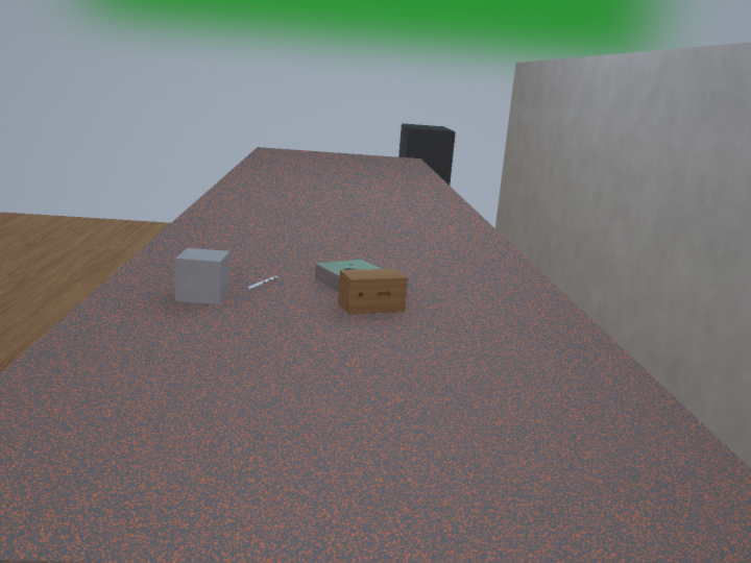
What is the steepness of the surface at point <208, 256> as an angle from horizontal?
Approximately 2°
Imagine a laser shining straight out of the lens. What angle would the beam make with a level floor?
Approximately 16°
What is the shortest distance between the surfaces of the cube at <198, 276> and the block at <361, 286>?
Approximately 12 cm
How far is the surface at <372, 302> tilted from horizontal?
Approximately 89°
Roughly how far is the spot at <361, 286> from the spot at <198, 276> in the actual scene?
Approximately 16 cm
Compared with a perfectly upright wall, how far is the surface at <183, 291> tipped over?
Approximately 0°
